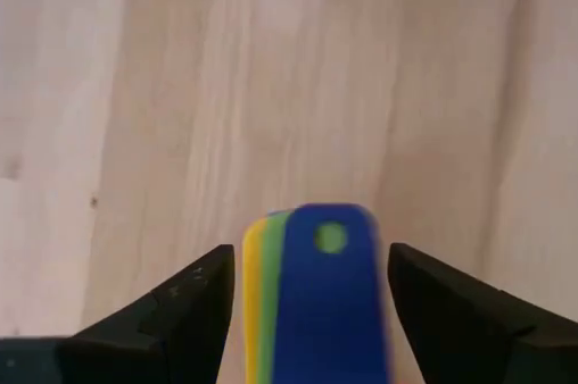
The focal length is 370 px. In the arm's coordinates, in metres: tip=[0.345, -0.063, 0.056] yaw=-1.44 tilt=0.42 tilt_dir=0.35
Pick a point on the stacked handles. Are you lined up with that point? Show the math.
Stacked handles: pixel (316, 297)
Where the gripper would land: (313, 262)
Gap right in the image ≈ 0.001 m
Gap up in the image ≈ -0.009 m
Image right, in the arm's axes = (cos(yaw), sin(yaw)) = (cos(-1.44), sin(-1.44)) = (0.130, -0.991)
Image up, in the arm's axes = (-sin(yaw), cos(yaw)) = (0.991, 0.130)
Move = gap right · image right + gap up · image up = 0.001 · (0.130, -0.991) + (-0.009) · (0.991, 0.130) = (-0.009, -0.002) m
New position = tip + move = (0.345, -0.063) + (-0.009, -0.002) = (0.336, -0.065) m
Distance to move = √((-0.009)² + (-0.002)²) = 0.009 m
Lined up (within 0.02 m)? 0.009 < 0.02, so yes
